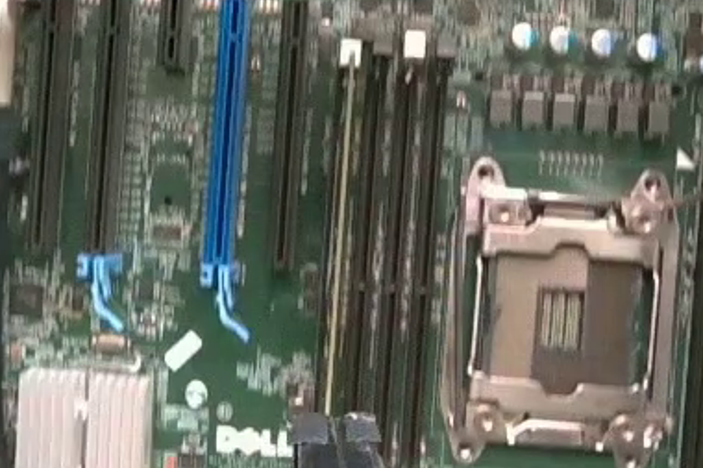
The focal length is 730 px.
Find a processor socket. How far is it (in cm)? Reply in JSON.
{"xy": [561, 300], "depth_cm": 24.5}
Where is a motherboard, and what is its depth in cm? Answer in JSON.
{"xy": [369, 135], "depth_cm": 24.7}
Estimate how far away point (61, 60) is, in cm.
24.8
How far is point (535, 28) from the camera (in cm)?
24.7
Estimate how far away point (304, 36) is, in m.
0.243
